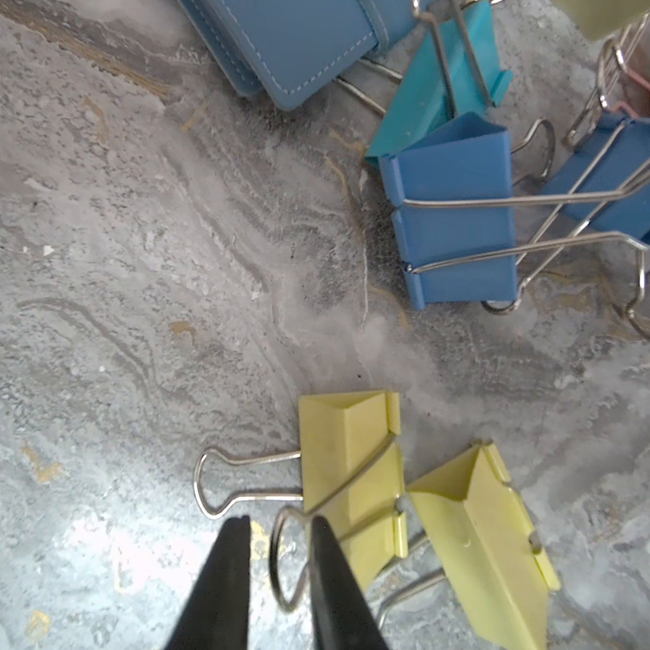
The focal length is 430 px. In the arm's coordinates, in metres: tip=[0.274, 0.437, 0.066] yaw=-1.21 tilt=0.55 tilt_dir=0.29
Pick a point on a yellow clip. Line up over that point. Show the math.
Yellow clip: pixel (348, 466)
Where the gripper would land: (276, 467)
Error right in the picture ≈ 0.020 m
Error up in the picture ≈ 0.005 m
Picture right, in the arm's axes = (cos(yaw), sin(yaw)) = (cos(-1.21), sin(-1.21)) = (0.353, -0.936)
Picture up, in the arm's axes = (-sin(yaw), cos(yaw)) = (0.936, 0.353)
Move = error right · picture right + error up · picture up = 0.020 · (0.353, -0.936) + 0.005 · (0.936, 0.353) = (0.012, -0.017) m
Target = tip + move = (0.274, 0.437) + (0.012, -0.017) = (0.286, 0.420) m
Distance to move = √(0.012² + (-0.017)²) = 0.021 m
Lined up to begin with (within 0.02 m)? 0.021 ≥ 0.02, so no
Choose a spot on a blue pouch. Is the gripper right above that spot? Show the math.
Blue pouch: pixel (276, 3)
Where the gripper would land: (276, 467)
Error right in the picture ≈ -0.002 m
Error up in the picture ≈ 0.139 m
Picture right, in the arm's axes = (cos(yaw), sin(yaw)) = (cos(-1.21), sin(-1.21)) = (0.353, -0.936)
Picture up, in the arm's axes = (-sin(yaw), cos(yaw)) = (0.936, 0.353)
Move = error right · picture right + error up · picture up = -0.002 · (0.353, -0.936) + 0.139 · (0.936, 0.353) = (0.129, 0.051) m
Target = tip + move = (0.274, 0.437) + (0.129, 0.051) = (0.403, 0.488) m
Distance to move = √(0.129² + 0.051²) = 0.139 m
Lined up (within 0.02 m)? 0.139 ≥ 0.02, so no
